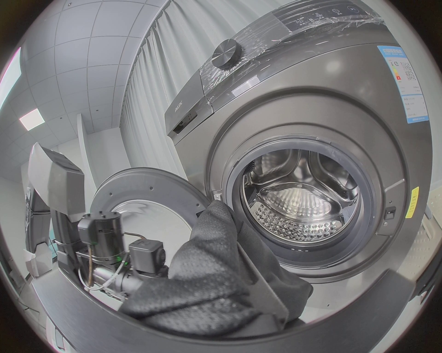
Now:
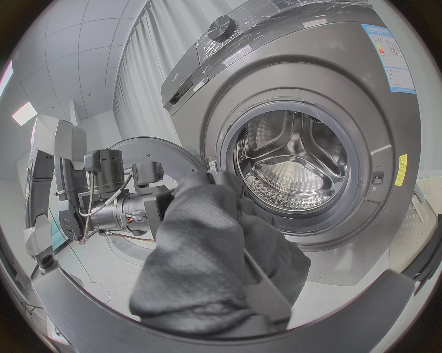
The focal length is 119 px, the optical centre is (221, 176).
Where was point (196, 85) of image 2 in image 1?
[200, 116]
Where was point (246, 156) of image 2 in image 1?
[251, 182]
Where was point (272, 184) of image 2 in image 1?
[278, 210]
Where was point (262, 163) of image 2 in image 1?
[268, 189]
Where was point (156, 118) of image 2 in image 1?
[161, 139]
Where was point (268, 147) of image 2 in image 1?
[274, 173]
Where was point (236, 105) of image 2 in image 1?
[243, 140]
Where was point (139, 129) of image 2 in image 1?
[145, 150]
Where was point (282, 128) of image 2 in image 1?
[288, 155]
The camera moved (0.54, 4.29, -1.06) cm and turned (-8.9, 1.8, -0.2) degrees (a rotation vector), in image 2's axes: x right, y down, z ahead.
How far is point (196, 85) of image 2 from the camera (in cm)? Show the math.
Match in image 1: (200, 116)
Lens distortion: too large to triangulate
Depth by eye ≈ 24.2 cm
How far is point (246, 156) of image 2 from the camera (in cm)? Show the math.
Match in image 1: (251, 182)
Lens distortion: small
With the camera's turn undone = (251, 182) rotated by (8.9, -1.8, 0.2) degrees = (247, 164)
Shift in y = 164 − 156 = 8 px, too small to triangulate
Depth by eye ≈ 62.7 cm
